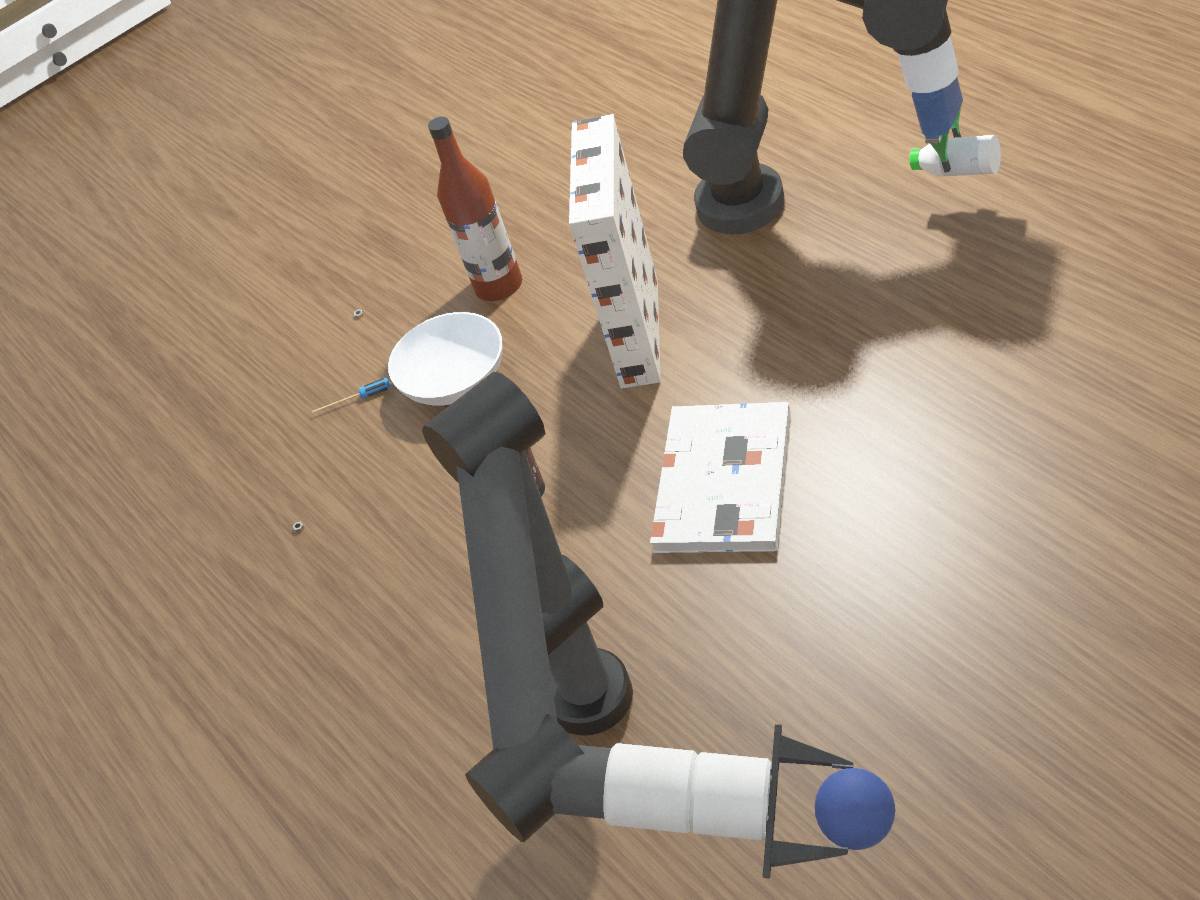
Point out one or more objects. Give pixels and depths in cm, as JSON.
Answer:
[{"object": "box", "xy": [614, 250], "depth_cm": 189.0}, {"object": "bowl", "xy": [445, 357], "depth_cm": 219.1}]

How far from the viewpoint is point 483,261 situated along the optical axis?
2200 millimetres

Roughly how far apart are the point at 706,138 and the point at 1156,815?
108.9cm

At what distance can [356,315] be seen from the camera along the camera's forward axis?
2298mm

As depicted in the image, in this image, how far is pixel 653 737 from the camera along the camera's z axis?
170.1 cm

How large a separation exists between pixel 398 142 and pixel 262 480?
75.2 cm

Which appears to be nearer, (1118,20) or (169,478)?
(169,478)

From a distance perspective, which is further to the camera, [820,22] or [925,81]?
[820,22]

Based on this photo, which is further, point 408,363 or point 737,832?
point 408,363

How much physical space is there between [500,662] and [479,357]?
0.929 meters

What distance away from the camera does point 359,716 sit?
181.2 centimetres

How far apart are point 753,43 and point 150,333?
3.481 ft

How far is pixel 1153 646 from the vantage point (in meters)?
1.634

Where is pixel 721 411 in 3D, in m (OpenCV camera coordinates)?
(0.160, -0.051, 1.977)

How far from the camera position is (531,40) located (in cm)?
270.6

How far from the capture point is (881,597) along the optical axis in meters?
1.755

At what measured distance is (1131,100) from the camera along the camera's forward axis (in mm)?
2230

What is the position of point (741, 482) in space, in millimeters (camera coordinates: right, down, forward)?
(178, 41, 1890)
